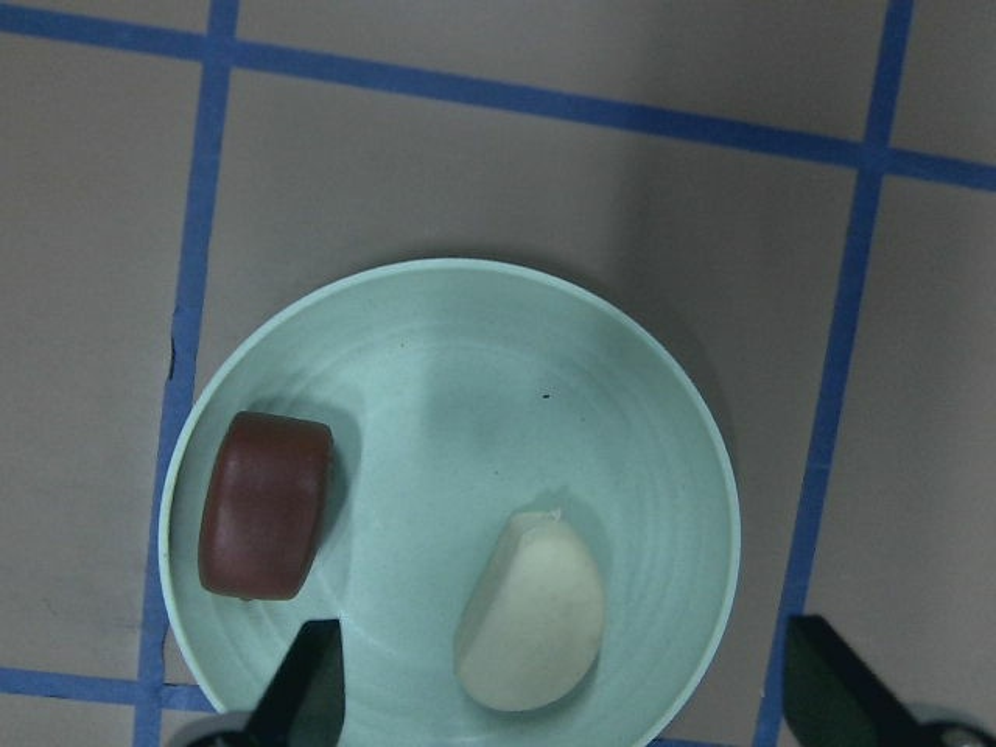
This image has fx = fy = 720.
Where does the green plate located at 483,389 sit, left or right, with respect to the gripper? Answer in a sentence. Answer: Compared with the jaws, the green plate located at 483,389 is off to the left.
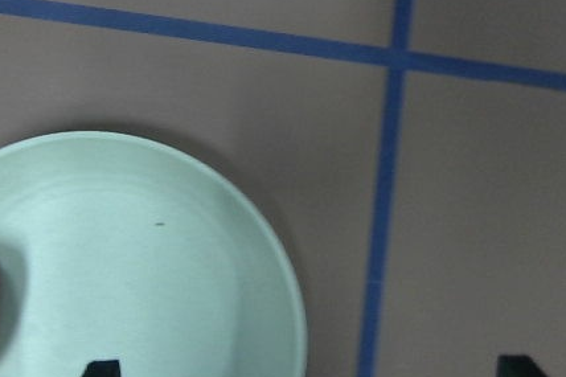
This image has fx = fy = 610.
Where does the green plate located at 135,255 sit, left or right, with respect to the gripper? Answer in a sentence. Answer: Compared with the jaws, the green plate located at 135,255 is off to the left.
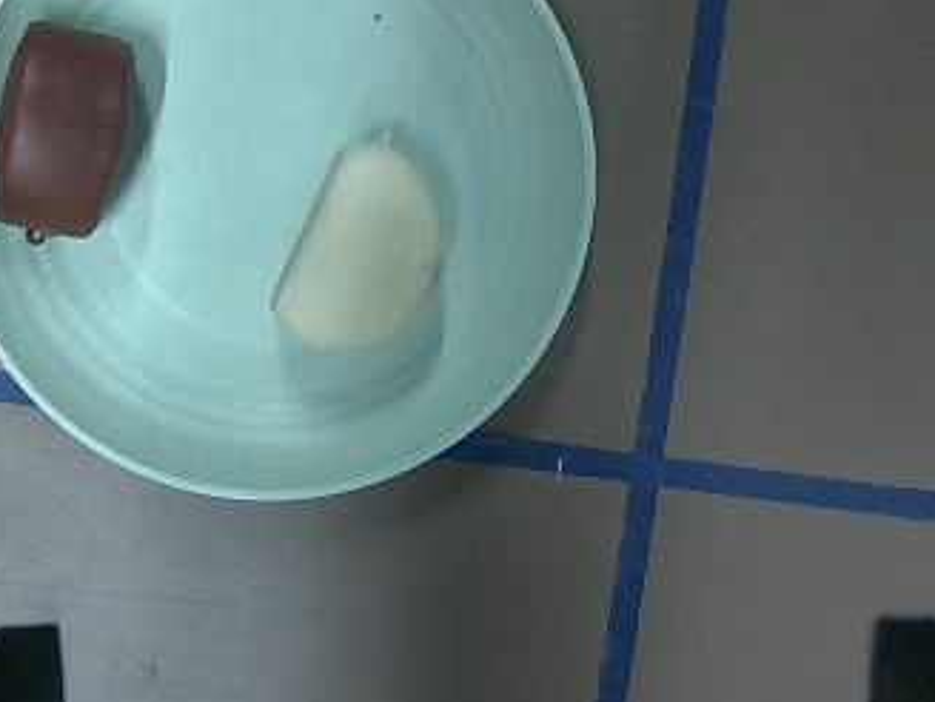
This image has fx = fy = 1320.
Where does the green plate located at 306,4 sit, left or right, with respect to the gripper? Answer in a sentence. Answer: Compared with the jaws, the green plate located at 306,4 is off to the left.
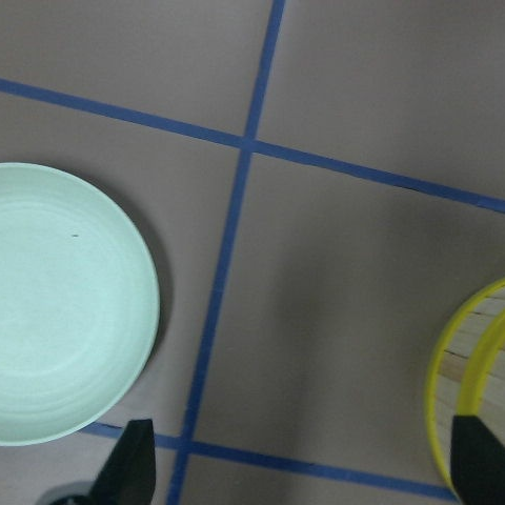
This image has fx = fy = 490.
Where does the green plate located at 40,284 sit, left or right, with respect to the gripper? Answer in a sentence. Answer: Compared with the jaws, the green plate located at 40,284 is off to the left.
